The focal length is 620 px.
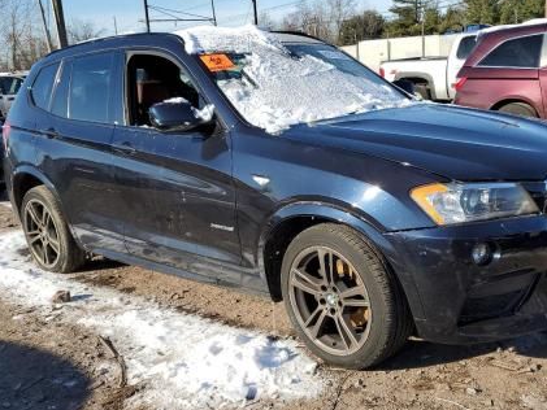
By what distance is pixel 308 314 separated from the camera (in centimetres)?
326

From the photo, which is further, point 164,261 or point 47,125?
point 47,125

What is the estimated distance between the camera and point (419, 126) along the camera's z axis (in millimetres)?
3351

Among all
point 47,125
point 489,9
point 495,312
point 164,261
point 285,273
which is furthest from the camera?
point 489,9

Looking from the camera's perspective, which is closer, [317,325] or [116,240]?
[317,325]

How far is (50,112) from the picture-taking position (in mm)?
4907

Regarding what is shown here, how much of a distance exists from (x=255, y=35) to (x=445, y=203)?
216 cm

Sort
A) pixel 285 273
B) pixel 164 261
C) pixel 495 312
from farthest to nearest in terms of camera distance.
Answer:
pixel 164 261 → pixel 285 273 → pixel 495 312

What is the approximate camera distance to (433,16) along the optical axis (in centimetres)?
6682

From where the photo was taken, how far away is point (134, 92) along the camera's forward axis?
421 centimetres

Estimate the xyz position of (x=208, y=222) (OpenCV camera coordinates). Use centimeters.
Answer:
(-37, 10, 357)

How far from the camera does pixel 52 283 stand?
5023 mm

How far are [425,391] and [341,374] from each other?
438mm

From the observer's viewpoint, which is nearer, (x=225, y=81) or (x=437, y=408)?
(x=437, y=408)

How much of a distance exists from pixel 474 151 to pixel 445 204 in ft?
1.34

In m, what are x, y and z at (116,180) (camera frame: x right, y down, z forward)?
(-1.02, -0.16, 4.12)

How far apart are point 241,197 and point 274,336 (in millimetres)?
876

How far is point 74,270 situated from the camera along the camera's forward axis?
5.17m

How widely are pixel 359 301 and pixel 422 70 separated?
12.0 metres

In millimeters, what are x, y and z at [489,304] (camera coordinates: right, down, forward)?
(958, 441, 2721)

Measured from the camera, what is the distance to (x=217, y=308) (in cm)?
418

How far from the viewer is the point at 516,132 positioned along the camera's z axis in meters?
3.32

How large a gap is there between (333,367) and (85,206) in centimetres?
229
